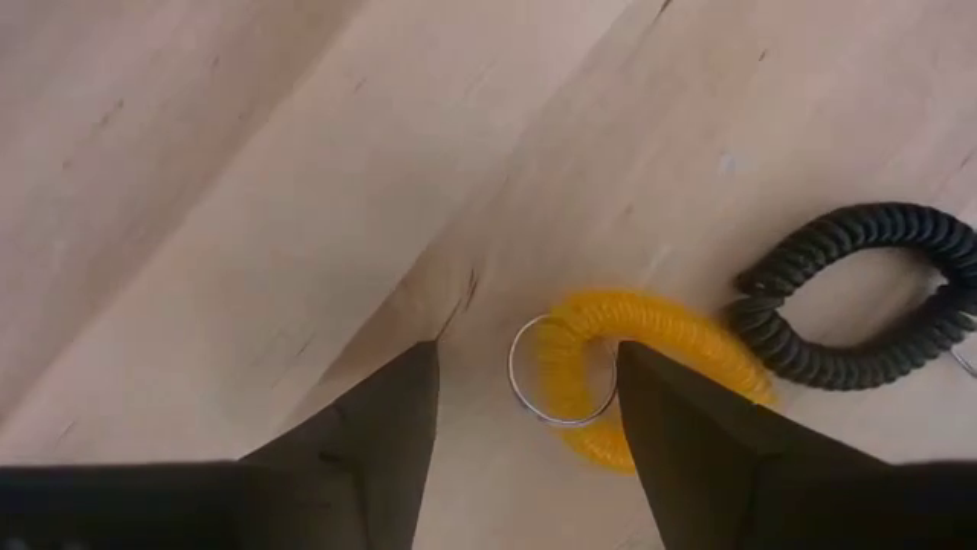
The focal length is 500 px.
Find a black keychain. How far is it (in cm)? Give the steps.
Position in the image: (863, 312)
Edge pixels: (852, 207), (852, 388)
Apparent size = 388 - 207 = 181 px
Real size ≈ 4.3 cm
Depth = focal length × real size / apparent size = 500 × 4.3 / 181 = 11.9 cm
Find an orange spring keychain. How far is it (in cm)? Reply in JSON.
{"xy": [666, 323], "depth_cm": 10.7}
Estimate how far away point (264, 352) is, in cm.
10.7
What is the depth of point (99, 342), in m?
0.10
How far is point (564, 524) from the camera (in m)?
0.12
